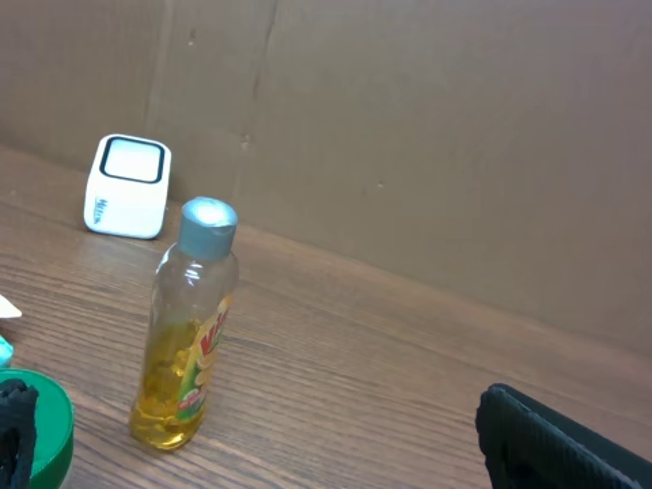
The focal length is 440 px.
Input: How much farther forward along the gripper's pointing direction is the green-lidded jar at column 52, row 453 than the fingertips? Spell it out.
Output: six centimetres
Input: Along the gripper's pointing direction, would the bottle at column 197, row 270 lie beyond a 8 centimetres advance?
Output: yes
Input: By how much, and which way, is the bottle at column 197, row 270 off to the side of the gripper? Spell it out.
Output: left four centimetres
Input: by how far is the green-lidded jar at column 52, row 453 above or below the gripper axis in the wrist cam image
Spell it out.
Output: down eight centimetres
Input: Am I to the right of the green-lidded jar at column 52, row 453, meaning I should slide left?
Output: yes
